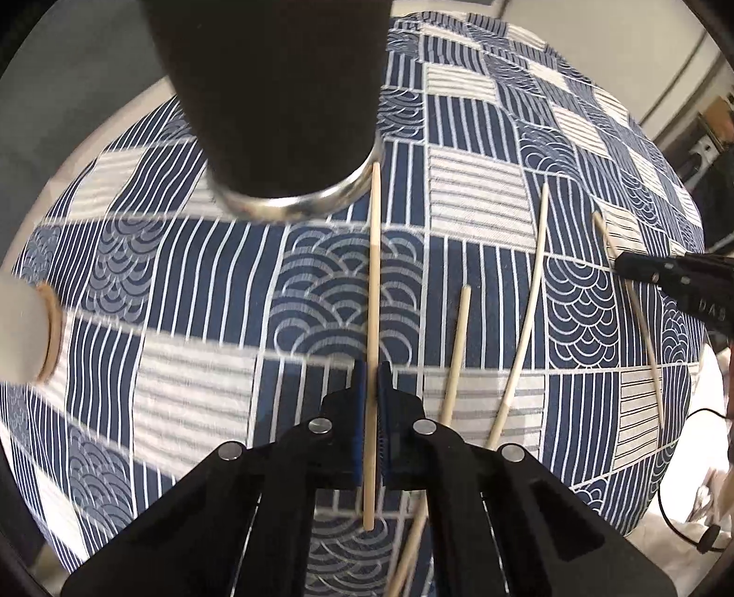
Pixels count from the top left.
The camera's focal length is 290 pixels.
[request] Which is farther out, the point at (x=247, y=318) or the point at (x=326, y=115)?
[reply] The point at (x=247, y=318)
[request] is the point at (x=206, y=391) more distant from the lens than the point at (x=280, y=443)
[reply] Yes
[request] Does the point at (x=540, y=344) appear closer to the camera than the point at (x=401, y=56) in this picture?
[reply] Yes
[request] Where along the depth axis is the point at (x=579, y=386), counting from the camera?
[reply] 13.2 centimeters
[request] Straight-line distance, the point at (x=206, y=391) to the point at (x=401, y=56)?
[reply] 32.6 centimeters
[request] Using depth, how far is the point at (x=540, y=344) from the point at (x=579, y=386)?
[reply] 4.1 centimeters
